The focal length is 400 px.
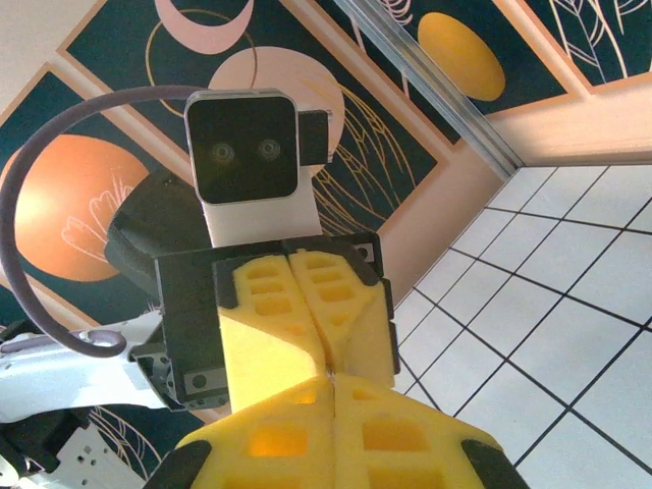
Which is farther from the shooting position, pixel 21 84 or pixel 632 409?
pixel 21 84

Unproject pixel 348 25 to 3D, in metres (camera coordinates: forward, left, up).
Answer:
(0.717, -0.042, 0.400)

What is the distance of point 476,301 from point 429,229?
24.9cm

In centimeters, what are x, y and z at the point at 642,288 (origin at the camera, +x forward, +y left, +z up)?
(39.0, -31.0, -3.9)

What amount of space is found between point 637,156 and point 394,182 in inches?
14.86

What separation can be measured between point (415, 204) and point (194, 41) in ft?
1.629

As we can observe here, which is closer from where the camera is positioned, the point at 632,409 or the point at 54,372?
the point at 54,372

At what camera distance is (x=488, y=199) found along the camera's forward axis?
0.813 metres

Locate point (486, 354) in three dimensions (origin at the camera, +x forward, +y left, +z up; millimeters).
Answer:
(497, -199, -131)

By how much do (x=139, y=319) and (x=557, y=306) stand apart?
44.0 centimetres

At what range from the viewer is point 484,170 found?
0.797 meters

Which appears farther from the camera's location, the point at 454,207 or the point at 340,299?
the point at 454,207

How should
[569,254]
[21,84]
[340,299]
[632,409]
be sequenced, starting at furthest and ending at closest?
1. [21,84]
2. [569,254]
3. [632,409]
4. [340,299]

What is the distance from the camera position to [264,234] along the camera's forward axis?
0.573 ft

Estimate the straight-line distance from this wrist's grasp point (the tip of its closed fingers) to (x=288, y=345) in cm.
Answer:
1.8

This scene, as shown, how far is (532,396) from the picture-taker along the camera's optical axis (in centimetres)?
40.6

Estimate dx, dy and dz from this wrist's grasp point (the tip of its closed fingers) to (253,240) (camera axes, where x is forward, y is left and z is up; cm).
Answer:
(8.1, 3.3, 3.8)

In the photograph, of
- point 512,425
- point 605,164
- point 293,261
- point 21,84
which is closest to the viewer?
point 293,261

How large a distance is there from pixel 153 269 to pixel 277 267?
0.127 meters

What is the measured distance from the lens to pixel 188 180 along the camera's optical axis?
72.9 cm

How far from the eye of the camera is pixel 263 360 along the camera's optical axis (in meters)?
0.108

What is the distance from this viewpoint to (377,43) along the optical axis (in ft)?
2.374

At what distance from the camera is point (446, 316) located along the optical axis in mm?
615

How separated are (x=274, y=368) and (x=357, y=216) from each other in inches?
27.13

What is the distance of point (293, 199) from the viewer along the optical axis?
174mm

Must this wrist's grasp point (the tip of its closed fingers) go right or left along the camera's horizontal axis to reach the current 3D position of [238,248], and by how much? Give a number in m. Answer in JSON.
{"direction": "left", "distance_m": 0.038}

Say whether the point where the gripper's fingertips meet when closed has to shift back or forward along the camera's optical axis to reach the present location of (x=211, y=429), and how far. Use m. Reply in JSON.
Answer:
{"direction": "back", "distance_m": 0.026}
